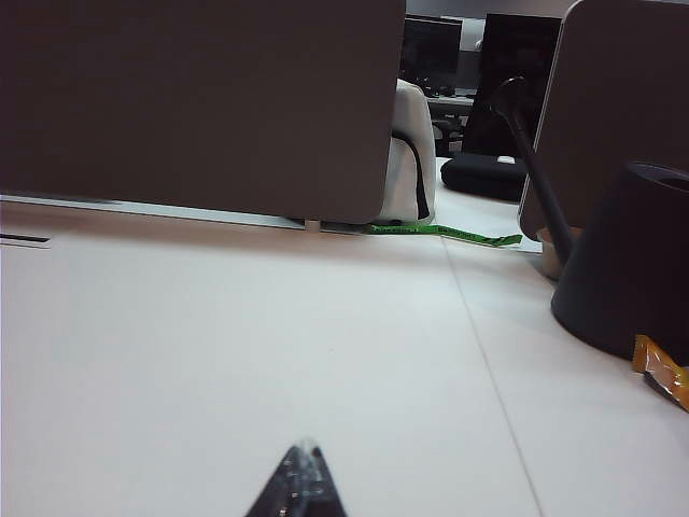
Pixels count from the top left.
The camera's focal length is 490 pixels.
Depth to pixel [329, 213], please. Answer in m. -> 0.722 metres.
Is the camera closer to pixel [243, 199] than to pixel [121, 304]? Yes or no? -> No.
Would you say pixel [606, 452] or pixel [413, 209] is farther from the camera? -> Pixel [413, 209].
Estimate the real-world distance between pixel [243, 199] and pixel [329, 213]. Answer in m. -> 0.128 metres.
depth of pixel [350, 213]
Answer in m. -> 0.721 metres.
